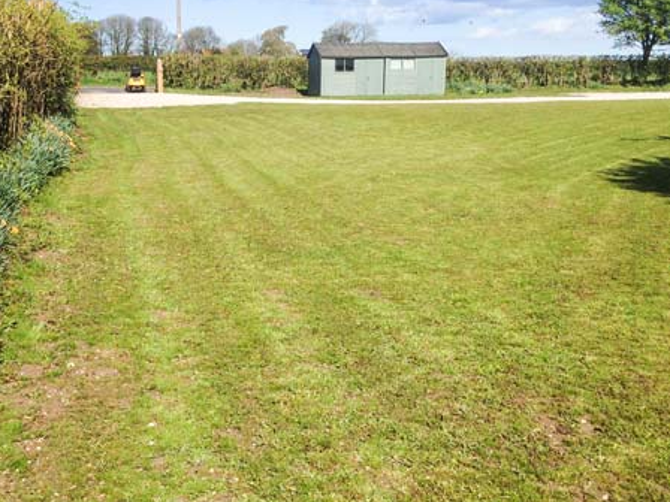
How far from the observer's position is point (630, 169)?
14.5 meters

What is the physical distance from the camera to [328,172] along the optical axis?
547 inches

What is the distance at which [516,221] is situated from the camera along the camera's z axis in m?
9.96

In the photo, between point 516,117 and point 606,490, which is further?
point 516,117

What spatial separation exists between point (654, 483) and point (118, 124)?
68.0ft

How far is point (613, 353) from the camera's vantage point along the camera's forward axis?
5.59 meters

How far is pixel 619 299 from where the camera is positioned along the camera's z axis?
6.81 metres

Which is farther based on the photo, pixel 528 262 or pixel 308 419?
pixel 528 262

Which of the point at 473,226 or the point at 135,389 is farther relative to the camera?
the point at 473,226

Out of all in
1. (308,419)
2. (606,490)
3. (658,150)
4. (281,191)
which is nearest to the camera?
(606,490)

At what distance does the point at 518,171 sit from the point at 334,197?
5030mm

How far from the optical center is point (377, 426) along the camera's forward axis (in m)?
4.52

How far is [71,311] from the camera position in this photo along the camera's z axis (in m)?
6.34

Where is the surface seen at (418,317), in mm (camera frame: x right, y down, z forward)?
(815, 654, 6332)

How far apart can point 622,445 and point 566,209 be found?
23.1ft

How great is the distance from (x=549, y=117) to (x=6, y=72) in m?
20.7

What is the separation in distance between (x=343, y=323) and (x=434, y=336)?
89 centimetres

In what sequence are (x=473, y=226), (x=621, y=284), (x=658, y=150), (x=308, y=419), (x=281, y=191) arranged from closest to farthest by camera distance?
(x=308, y=419) → (x=621, y=284) → (x=473, y=226) → (x=281, y=191) → (x=658, y=150)

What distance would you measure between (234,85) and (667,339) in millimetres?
43284

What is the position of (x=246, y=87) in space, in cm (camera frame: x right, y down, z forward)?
(-644, -1184, 4660)

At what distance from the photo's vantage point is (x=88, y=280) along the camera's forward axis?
283 inches

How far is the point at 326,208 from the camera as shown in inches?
421

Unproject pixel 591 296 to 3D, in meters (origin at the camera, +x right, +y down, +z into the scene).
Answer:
(2.74, 0.49, 6.90)
